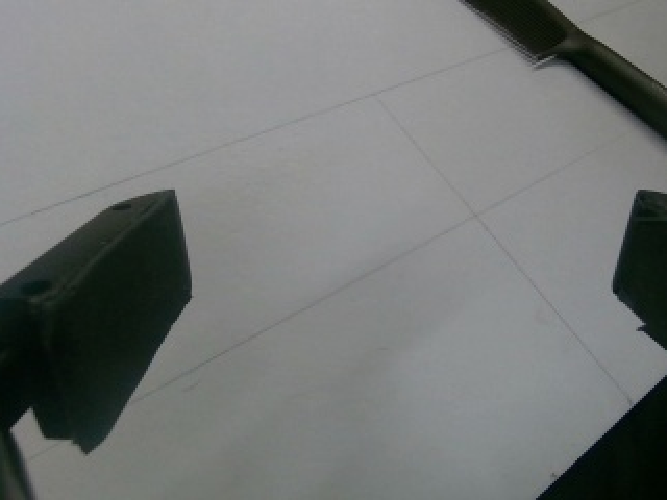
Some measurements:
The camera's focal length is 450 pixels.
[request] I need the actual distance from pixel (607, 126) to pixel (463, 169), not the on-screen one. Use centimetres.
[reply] Estimated: 10.8 cm.
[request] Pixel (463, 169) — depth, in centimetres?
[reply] Roughly 23.4 cm.
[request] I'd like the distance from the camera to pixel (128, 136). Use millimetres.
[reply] About 222 mm from the camera.
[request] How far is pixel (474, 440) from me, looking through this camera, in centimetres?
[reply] Depth: 16.8 cm.
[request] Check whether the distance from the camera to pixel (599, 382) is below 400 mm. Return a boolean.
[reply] True
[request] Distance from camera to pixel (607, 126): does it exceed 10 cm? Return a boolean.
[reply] True
